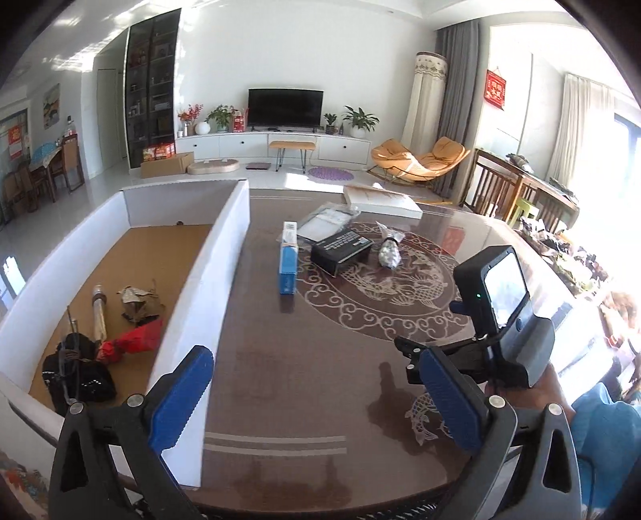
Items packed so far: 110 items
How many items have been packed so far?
110 items.

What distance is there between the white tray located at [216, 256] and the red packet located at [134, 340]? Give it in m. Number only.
0.13

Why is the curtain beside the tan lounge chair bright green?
The curtain beside the lounge chair is actually grey, not bright green.

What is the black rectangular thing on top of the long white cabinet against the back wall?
A television.

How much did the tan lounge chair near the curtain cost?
I can't tell the chair's price from a photo.

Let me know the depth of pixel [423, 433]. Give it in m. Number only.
0.20

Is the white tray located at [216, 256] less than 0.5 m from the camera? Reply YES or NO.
YES

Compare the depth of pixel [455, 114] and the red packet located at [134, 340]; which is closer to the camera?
red packet located at [134, 340]

